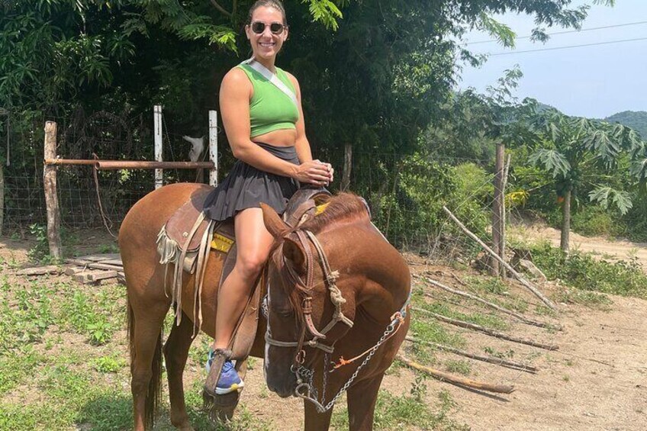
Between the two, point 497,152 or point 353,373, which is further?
point 497,152

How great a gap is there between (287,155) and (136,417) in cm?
191

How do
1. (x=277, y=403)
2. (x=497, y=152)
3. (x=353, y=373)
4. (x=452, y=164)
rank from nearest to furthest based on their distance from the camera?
(x=353, y=373) → (x=277, y=403) → (x=497, y=152) → (x=452, y=164)

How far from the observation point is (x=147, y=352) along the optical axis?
123 inches

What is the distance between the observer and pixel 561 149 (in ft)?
28.5

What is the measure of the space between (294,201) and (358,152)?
6.68 m

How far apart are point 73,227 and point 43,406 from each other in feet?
20.6

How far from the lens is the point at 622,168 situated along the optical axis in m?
11.2

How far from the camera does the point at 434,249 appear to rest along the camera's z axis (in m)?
8.00

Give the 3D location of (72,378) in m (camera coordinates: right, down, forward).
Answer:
(-1.86, 1.21, 3.78)

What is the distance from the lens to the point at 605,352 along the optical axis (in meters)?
5.42

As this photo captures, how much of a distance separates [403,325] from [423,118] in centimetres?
744

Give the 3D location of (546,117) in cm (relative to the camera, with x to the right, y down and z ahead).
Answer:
(379, -166, 866)

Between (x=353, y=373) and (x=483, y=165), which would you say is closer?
(x=353, y=373)

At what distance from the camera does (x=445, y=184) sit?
29.2 ft

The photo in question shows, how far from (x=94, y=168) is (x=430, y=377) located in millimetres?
3911

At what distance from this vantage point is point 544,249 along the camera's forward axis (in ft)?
31.4

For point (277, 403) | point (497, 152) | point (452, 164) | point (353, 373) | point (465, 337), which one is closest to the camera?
point (353, 373)

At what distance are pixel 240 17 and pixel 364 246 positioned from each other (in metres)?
6.21

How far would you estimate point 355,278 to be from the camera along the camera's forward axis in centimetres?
195

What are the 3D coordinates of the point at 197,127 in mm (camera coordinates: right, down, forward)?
(-2360, -1650, 9578)

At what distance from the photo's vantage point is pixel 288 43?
27.8 feet

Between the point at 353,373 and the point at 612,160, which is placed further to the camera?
the point at 612,160
